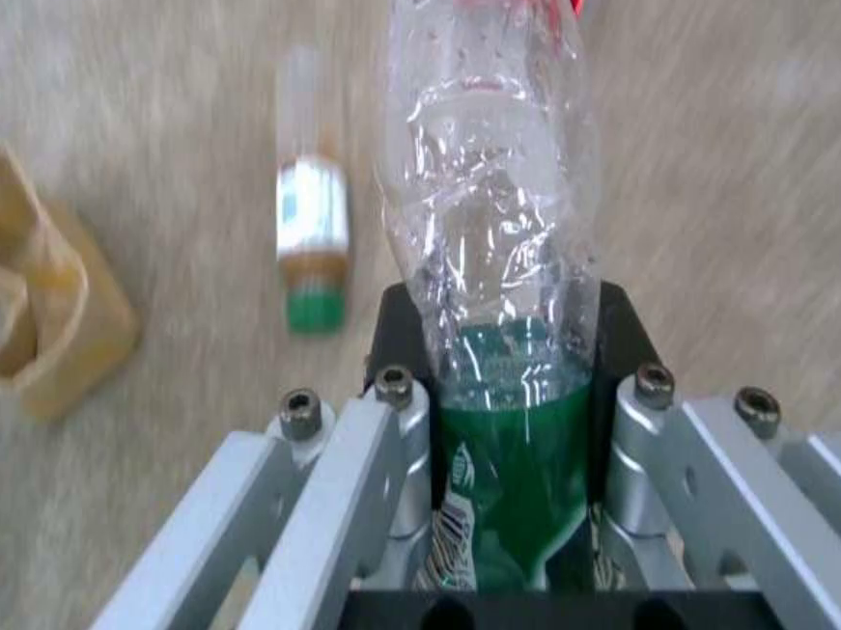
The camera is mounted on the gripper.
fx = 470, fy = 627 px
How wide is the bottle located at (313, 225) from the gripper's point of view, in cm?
Something like 5.1 cm.
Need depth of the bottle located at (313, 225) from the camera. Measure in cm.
Approximately 33.5 cm.
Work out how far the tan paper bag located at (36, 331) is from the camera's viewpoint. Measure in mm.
The tan paper bag located at (36, 331) sits about 351 mm away.
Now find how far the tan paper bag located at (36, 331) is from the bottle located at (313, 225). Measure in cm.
Looks like 22.4 cm.
